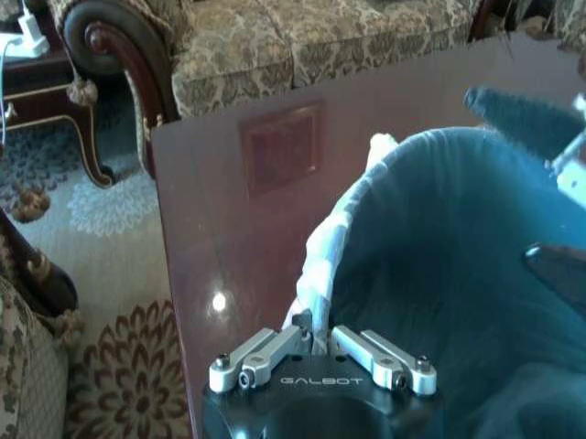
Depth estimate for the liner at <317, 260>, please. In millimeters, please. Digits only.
167

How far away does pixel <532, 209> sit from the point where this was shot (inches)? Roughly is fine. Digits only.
8

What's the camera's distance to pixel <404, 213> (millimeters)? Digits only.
205

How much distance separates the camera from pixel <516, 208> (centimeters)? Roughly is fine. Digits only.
20

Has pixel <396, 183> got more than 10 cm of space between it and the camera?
Yes

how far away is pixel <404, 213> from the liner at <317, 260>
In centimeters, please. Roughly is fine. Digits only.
8

